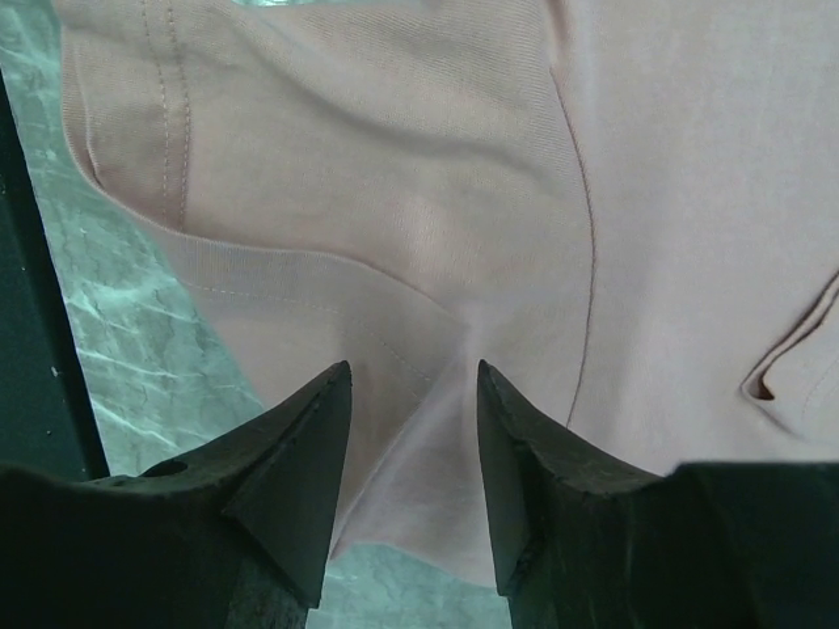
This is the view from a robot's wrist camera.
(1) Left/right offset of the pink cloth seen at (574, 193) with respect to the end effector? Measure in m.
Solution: 0.049m to the right
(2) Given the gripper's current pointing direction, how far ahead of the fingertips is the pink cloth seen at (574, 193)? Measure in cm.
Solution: 4.6cm
